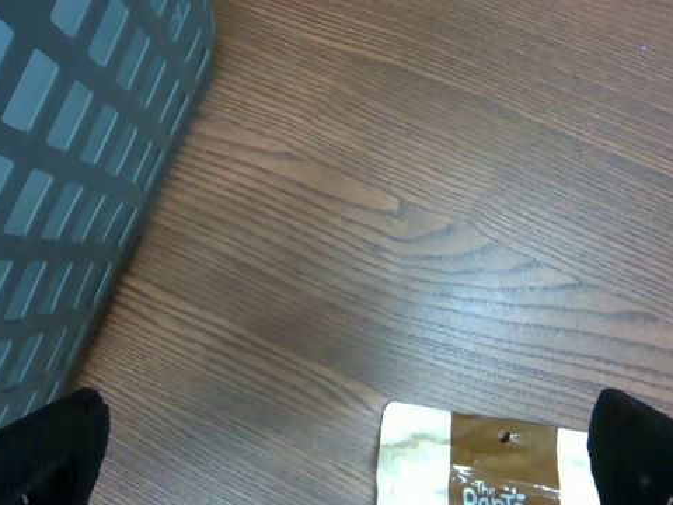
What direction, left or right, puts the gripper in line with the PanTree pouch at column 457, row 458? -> For the PanTree pouch at column 457, row 458, it's right.
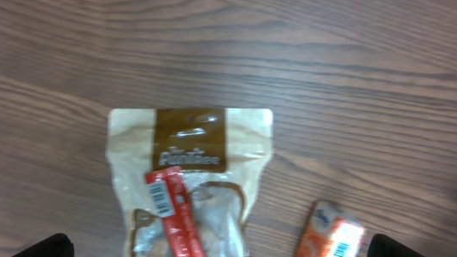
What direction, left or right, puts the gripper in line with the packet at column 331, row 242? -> For the packet at column 331, row 242, it's right.
